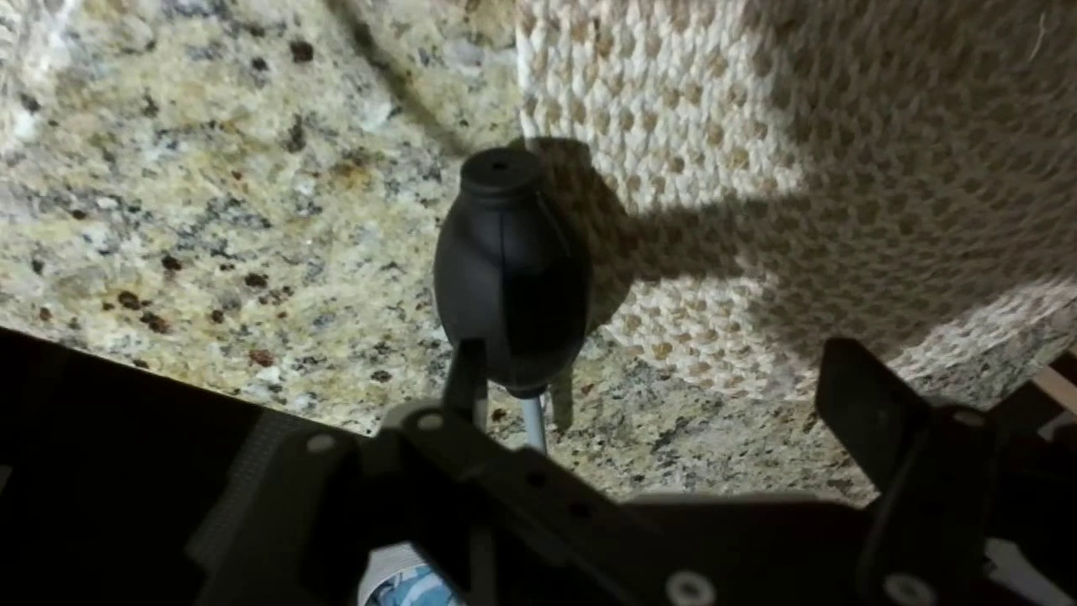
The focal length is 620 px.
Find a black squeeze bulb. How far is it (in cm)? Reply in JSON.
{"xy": [510, 257], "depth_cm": 17.9}
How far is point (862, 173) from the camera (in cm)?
24.9
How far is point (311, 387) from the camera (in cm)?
24.5
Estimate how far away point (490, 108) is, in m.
0.197
